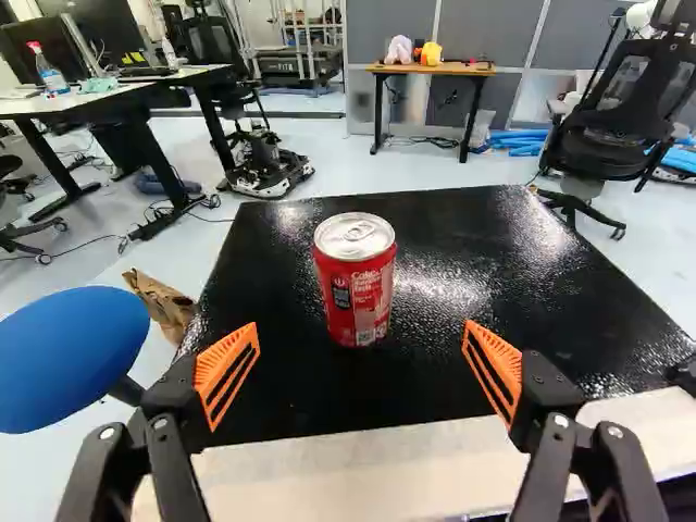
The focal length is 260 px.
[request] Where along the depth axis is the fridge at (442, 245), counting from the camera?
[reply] ~12.9 inches
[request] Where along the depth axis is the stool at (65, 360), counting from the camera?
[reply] ~17.6 inches
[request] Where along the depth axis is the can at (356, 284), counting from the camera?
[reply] ~6.9 inches
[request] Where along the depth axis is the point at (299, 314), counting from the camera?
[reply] ~10.0 inches
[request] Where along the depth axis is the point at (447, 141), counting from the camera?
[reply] ~106.1 inches
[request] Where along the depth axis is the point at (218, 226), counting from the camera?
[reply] ~69.9 inches
